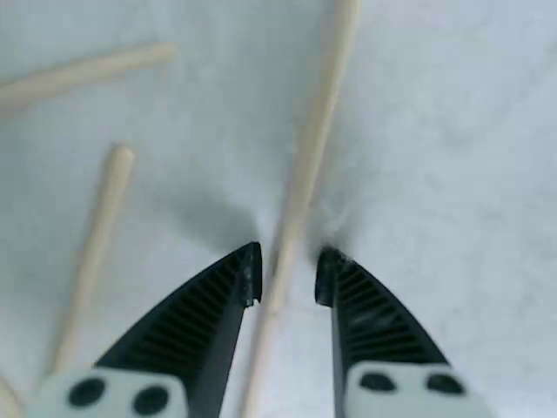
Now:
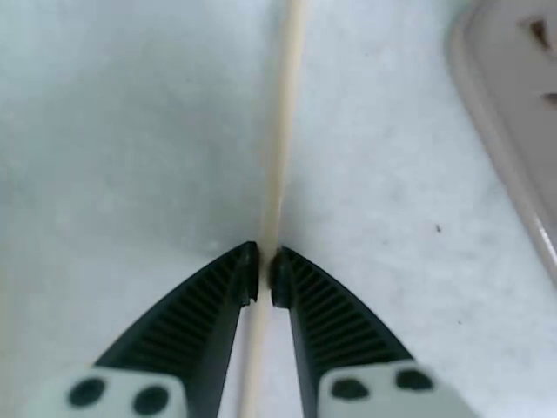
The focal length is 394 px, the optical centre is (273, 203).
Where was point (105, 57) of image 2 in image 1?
out of view
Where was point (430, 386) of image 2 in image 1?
on the gripper
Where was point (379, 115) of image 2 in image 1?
out of view
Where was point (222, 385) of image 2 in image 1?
on the gripper
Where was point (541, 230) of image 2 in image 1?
out of view
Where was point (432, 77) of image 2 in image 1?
out of view
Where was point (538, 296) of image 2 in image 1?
out of view
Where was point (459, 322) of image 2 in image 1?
out of view
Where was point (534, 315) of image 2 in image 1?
out of view
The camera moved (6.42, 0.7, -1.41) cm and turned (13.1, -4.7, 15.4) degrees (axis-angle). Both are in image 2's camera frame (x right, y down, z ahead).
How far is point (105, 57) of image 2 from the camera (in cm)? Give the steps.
Same point in image 1: out of view, so can't triangulate
Estimated depth: about 11.4 cm
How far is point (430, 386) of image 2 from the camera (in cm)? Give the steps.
Same point in image 1: it moves with the camera, so can't triangulate
Estimated depth: about 7.5 cm
